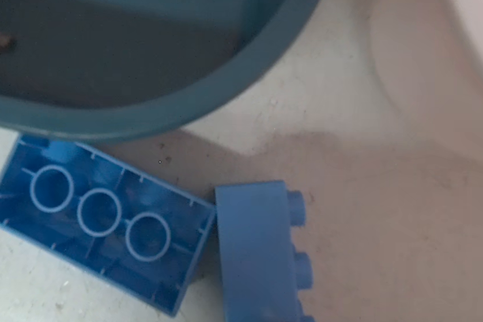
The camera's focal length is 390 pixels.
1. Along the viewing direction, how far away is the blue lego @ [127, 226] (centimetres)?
roughly 11.5 centimetres
